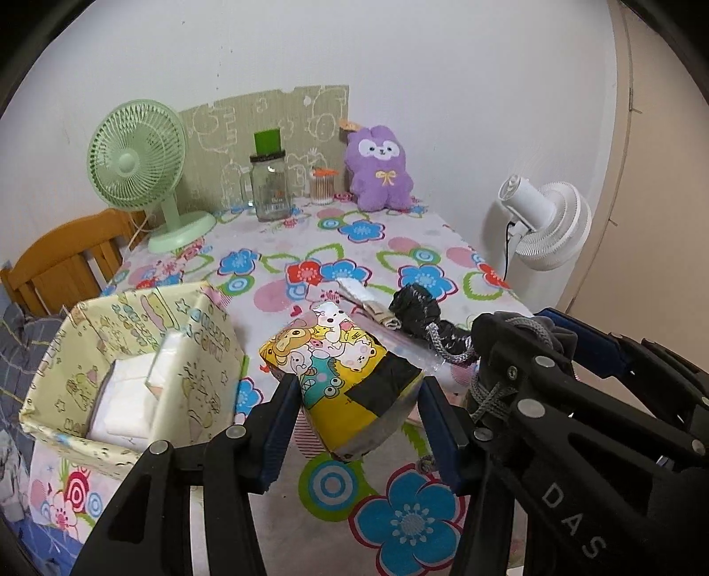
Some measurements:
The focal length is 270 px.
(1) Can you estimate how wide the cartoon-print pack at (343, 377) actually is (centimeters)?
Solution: It measures about 4.6 centimeters.
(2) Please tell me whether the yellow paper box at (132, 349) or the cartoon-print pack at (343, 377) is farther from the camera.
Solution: The more distant is the yellow paper box.
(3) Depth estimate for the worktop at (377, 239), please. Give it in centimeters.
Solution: The worktop at (377, 239) sits about 45.0 centimeters away.
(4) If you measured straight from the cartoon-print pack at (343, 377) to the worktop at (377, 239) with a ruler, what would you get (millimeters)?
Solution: Around 370 millimeters, point to point.
